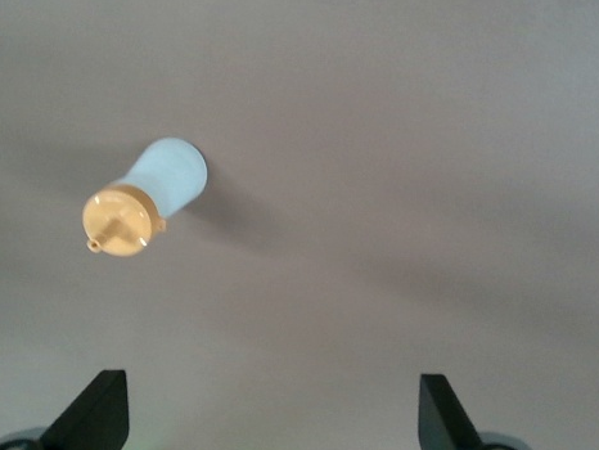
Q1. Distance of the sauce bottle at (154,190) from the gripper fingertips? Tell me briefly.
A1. I'd put it at 27.3 centimeters.

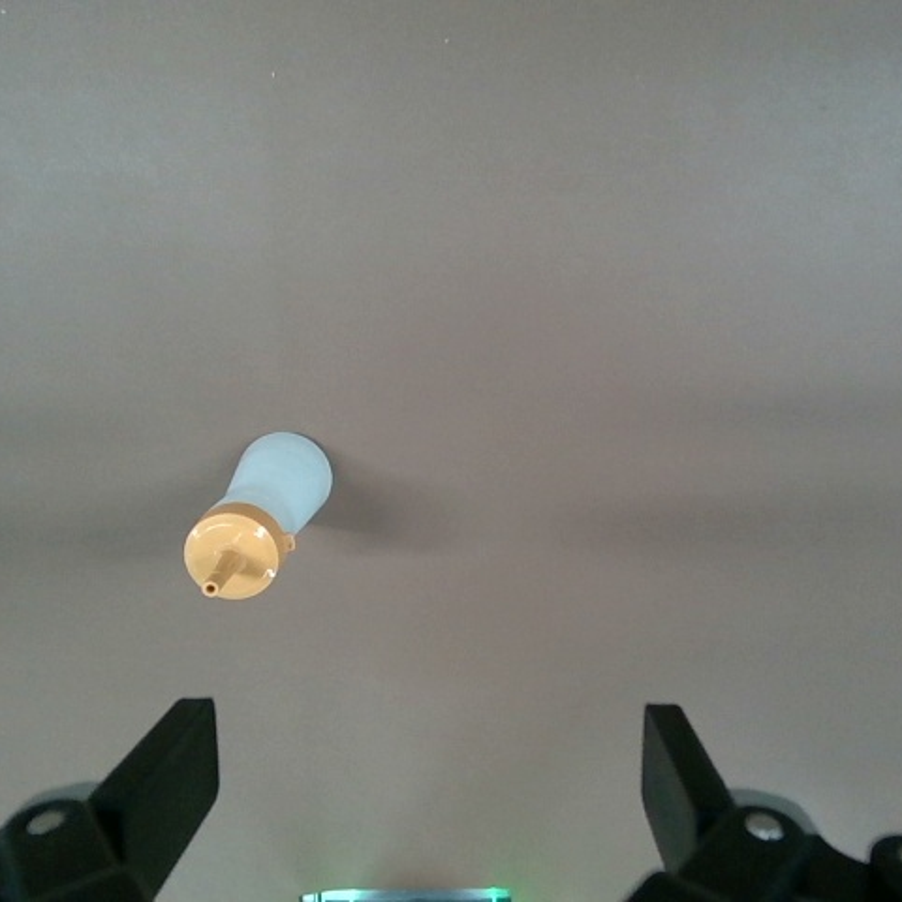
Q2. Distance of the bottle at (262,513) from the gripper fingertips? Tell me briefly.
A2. I'd put it at 27.9 centimeters.

